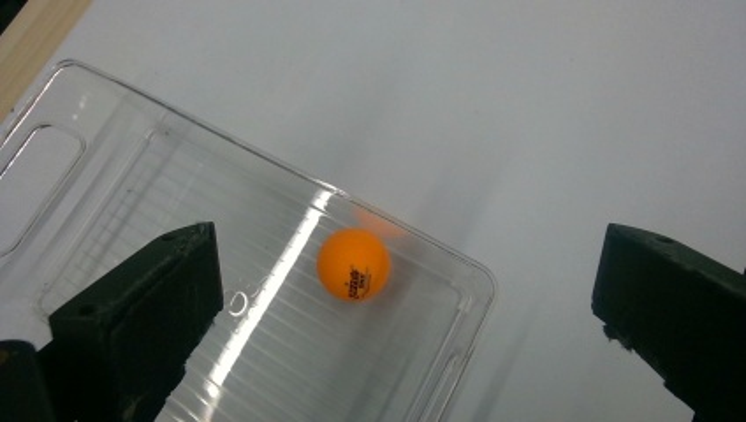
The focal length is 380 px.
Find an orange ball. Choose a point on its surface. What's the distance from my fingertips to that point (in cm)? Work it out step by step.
Where the fingertips would meet: pixel (405, 236), depth ≈ 11.4 cm
Orange ball: pixel (352, 261), depth ≈ 19.6 cm
Ahead = object depth − fingertip depth = 19.6 − 11.4 = 8.2 cm
Right of the fingertips ≈ -2.0 cm
Down from the fingertips ≈ 1.8 cm
Straight-line distance = √(ahead² + right² + down²) = √(8.2² + (-2.0)² + 1.8²) = 8.6 cm
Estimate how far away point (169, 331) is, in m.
0.068
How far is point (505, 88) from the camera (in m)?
0.257
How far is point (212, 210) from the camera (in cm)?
26.3
